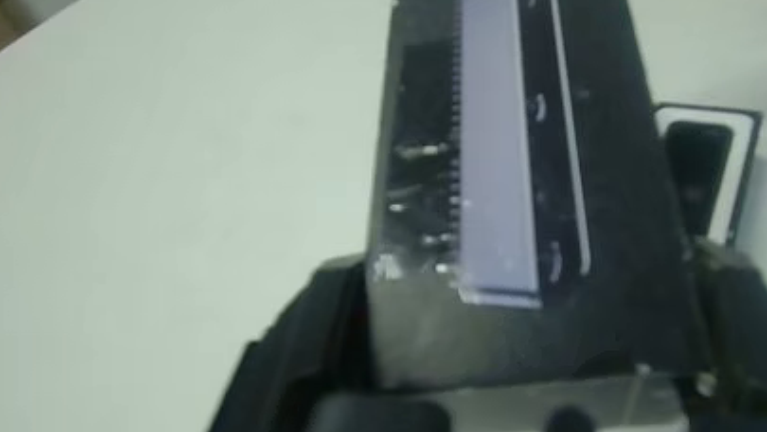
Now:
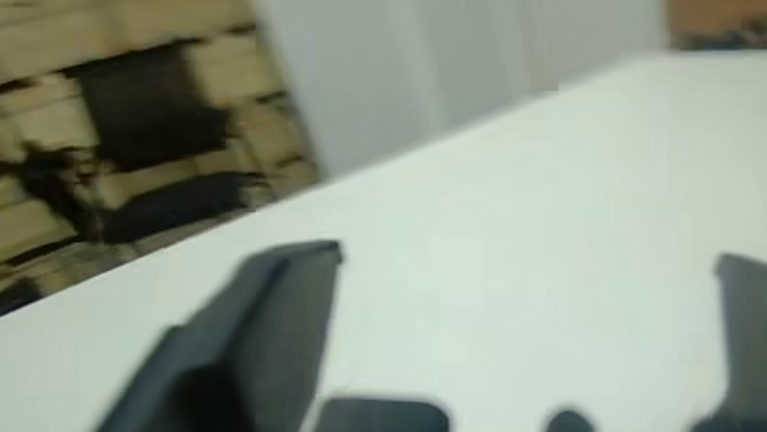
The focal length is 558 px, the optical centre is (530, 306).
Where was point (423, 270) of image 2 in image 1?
[316, 79]
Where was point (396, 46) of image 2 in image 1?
out of view
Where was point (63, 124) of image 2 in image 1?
out of view
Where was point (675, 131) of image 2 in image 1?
out of view
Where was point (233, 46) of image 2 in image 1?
out of view
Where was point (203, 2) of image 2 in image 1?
out of view
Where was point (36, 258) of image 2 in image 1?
out of view
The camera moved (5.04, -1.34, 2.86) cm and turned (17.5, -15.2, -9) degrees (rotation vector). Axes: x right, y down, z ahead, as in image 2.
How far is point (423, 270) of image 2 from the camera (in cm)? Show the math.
In image 1: (316, 79)
Lens distortion: small
Corrected for the turn = (316, 79) rotated by (-17.5, 15.2, 9) degrees = (504, 252)
Shift in x = 504 - 423 = 81 px
Pixels from centre = 504 - 530 = -26 px
Depth = (focal length × move right - pixels from centre × move ahead) / shift = (558 × 5.04 - (-26) × 2.86) / 81 = (2812.32 - (-74.36)) / 81 = 2886.68 / 81 = 35.6 cm
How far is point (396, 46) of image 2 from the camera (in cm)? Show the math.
In image 1: out of view, so can't triangulate
Depth ≈ 207.8 cm
